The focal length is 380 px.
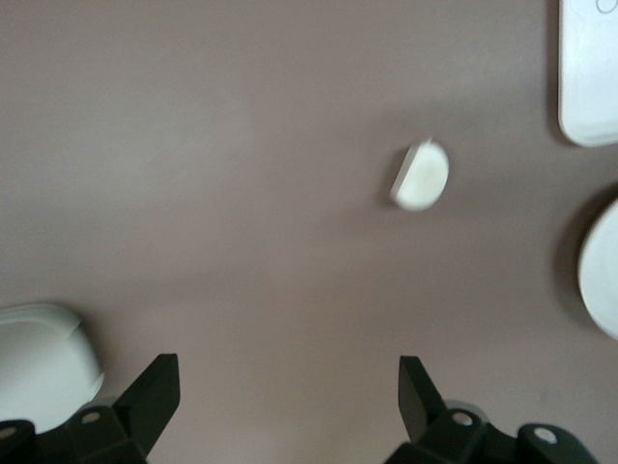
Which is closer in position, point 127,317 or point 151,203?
point 151,203

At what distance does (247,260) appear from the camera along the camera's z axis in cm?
41.9

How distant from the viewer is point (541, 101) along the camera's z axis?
37.7 centimetres

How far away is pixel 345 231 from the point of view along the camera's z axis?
1.349ft

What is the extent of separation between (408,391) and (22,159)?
442 mm

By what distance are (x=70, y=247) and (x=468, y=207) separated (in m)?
0.441

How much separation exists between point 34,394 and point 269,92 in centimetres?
37.7

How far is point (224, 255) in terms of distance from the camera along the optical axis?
1.368ft

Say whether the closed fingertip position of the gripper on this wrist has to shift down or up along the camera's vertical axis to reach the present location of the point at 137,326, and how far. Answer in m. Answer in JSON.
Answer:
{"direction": "down", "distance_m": 0.044}

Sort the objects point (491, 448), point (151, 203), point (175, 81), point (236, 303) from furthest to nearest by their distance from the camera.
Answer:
point (236, 303) → point (151, 203) → point (175, 81) → point (491, 448)

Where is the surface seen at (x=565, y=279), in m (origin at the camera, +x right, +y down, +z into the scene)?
(0.293, 0.051, 0.430)

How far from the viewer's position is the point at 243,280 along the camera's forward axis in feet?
1.394

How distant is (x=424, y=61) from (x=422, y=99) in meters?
0.035

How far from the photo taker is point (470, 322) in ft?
1.452

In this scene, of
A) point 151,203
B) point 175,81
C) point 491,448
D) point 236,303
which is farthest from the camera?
point 236,303

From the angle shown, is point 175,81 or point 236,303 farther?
point 236,303

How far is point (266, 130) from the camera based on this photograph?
38.2 cm

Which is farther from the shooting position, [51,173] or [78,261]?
[78,261]

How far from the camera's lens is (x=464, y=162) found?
0.393 m

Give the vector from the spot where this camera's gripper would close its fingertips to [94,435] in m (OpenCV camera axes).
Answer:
(-0.048, -0.009, -0.065)

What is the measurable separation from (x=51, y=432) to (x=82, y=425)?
0.049 feet

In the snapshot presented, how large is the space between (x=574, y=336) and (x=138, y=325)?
522 millimetres

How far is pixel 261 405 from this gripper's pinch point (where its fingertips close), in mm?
346

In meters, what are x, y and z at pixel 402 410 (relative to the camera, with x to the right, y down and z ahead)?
(0.035, 0.068, 0.146)

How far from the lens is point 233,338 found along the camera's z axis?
0.445 meters

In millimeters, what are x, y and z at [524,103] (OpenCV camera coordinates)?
(216, -134, 377)

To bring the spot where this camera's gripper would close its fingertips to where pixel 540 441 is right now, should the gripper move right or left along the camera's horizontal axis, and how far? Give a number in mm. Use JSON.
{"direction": "right", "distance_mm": 68}
